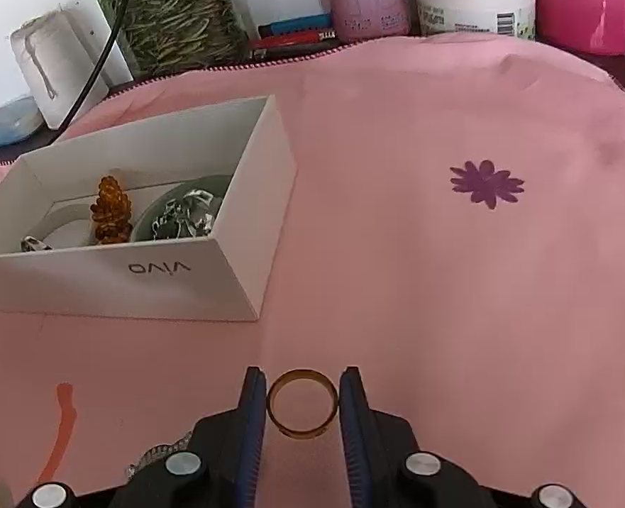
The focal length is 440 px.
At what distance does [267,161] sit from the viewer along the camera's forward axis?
18.2cm

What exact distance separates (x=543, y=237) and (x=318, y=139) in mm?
131

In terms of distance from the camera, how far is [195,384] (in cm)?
15.3

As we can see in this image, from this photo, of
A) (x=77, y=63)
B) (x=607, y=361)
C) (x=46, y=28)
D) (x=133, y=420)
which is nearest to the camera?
(x=607, y=361)

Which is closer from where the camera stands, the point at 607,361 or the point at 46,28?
the point at 607,361

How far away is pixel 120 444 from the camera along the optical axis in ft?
0.463

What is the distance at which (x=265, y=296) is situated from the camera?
17.3 centimetres

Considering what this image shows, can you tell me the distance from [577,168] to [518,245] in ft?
0.210

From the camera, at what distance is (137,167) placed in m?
0.235

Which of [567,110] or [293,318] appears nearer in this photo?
[293,318]

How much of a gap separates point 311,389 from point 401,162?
0.121 meters

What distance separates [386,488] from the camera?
7.1 centimetres

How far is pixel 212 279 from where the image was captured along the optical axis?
14.9 cm

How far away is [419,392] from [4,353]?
20.6 centimetres

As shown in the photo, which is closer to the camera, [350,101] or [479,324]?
[479,324]

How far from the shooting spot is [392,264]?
16.9 centimetres

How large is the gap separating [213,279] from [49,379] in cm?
10.1

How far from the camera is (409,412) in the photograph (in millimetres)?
128

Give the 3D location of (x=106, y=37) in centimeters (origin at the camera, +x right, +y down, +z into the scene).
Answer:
(-21.0, -22.8, 37.6)

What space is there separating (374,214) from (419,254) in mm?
30

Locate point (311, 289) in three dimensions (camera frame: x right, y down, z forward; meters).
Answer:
(-0.001, 0.014, 0.170)

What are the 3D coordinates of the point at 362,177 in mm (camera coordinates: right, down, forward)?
(24, -37, 207)

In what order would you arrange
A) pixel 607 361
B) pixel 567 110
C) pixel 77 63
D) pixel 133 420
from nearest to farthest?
pixel 607 361 < pixel 133 420 < pixel 567 110 < pixel 77 63
